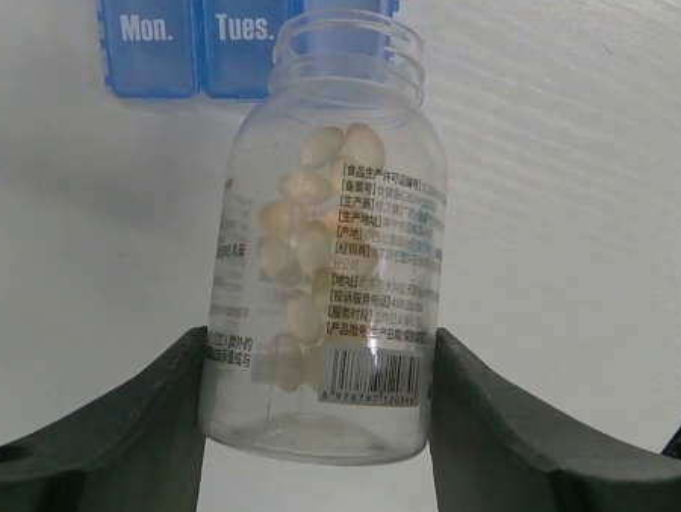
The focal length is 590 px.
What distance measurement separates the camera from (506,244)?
0.212 metres

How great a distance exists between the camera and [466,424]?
9.8cm

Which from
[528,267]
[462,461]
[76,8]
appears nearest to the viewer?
[462,461]

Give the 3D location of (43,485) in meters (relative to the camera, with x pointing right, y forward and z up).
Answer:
(-0.031, 0.060, -0.024)

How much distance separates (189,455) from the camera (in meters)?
0.118

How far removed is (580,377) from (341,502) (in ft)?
0.375

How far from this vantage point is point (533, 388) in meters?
0.233

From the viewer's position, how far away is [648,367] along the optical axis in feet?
0.749

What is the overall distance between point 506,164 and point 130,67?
12.4cm

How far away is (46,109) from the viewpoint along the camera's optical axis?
0.199m

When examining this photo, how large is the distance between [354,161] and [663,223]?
0.472 ft

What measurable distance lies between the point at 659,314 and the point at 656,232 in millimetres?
33

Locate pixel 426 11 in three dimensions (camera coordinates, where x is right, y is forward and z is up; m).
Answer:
(0.027, 0.185, 0.076)

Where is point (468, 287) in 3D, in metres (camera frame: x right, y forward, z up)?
(0.047, 0.218, -0.011)

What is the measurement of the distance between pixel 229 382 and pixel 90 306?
0.135 m

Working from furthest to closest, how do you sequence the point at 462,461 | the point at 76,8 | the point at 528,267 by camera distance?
the point at 528,267 > the point at 76,8 > the point at 462,461

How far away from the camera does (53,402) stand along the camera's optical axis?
243mm

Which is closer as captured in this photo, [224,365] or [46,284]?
[224,365]

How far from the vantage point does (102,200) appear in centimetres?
21.0

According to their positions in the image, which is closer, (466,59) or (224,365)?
(224,365)

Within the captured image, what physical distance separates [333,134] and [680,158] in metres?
0.142

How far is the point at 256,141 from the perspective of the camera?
0.124 m
